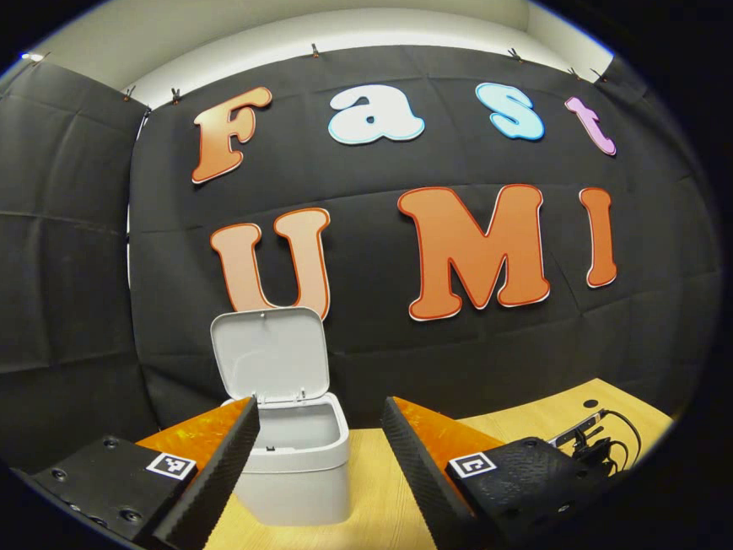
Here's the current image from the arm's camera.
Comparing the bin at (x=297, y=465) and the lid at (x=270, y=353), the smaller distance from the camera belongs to the bin.
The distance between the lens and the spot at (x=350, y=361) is 641 millimetres.
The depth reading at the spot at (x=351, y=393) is 664 millimetres.
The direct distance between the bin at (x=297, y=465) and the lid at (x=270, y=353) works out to 241 millimetres.
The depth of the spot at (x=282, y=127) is 637 millimetres.
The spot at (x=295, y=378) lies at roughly 471 millimetres from the camera.
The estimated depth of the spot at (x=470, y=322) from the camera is 616 millimetres.
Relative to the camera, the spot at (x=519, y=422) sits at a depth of 604 millimetres.
